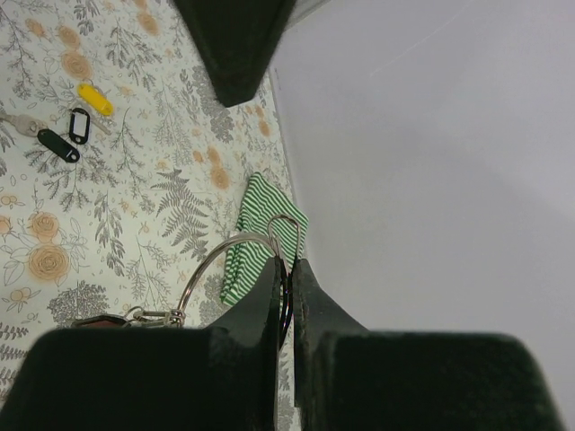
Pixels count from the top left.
Depth estimate for the yellow tag near (94, 99), please. [centimeters] Number only.
45.8

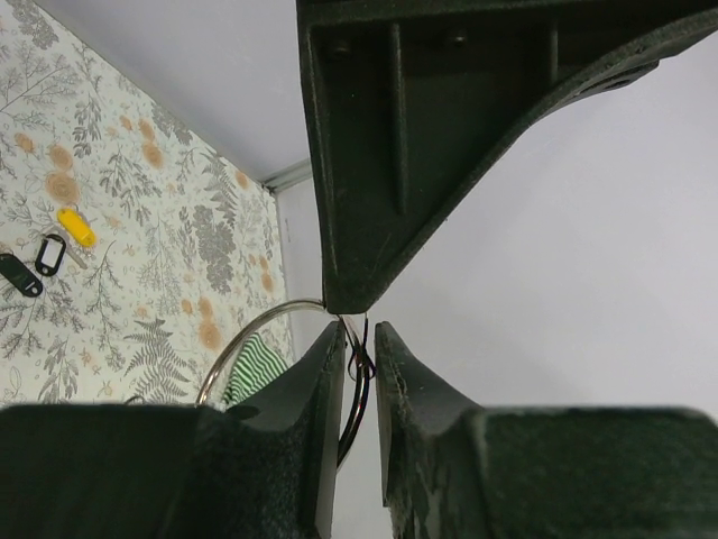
Depth estimate for the point at (594, 32), please. [centimeters] Number only.
10.6

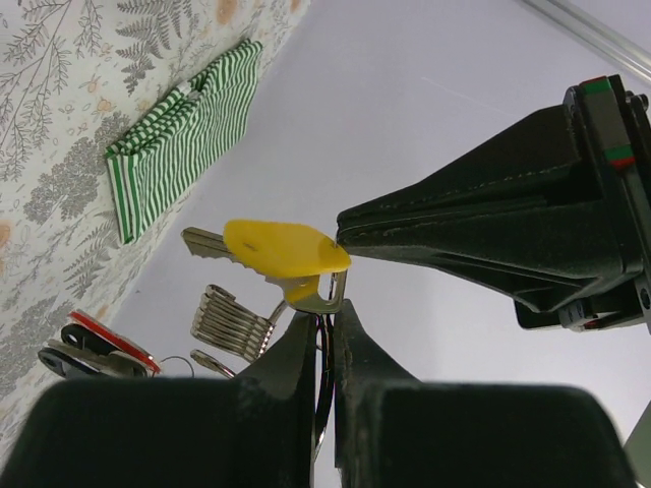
Depth estimate for the yellow key near (279, 249), please. [centimeters] Number only.
12.1

